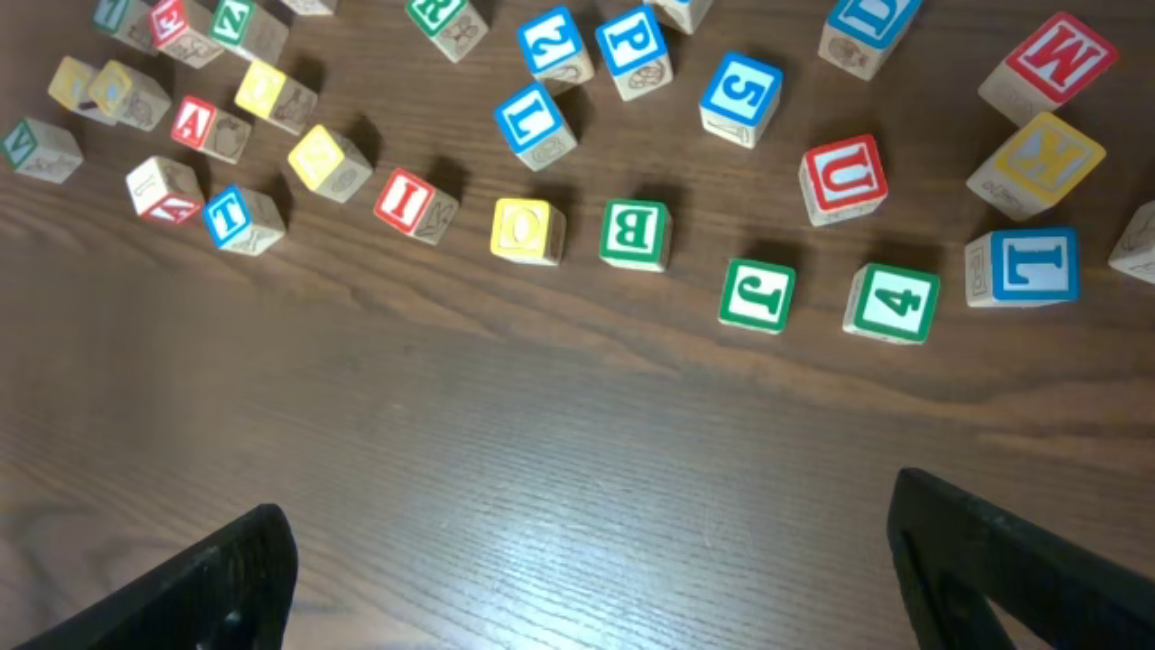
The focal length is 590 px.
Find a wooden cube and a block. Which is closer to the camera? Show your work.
Wooden cube: pixel (42, 150), depth ≈ 41.5 cm
Block: pixel (1053, 65), depth ≈ 24.3 cm
Comparison: 24.3 < 41.5
Closer to the camera: block
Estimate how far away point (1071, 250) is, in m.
0.236
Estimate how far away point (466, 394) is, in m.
0.340
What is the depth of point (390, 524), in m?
0.349
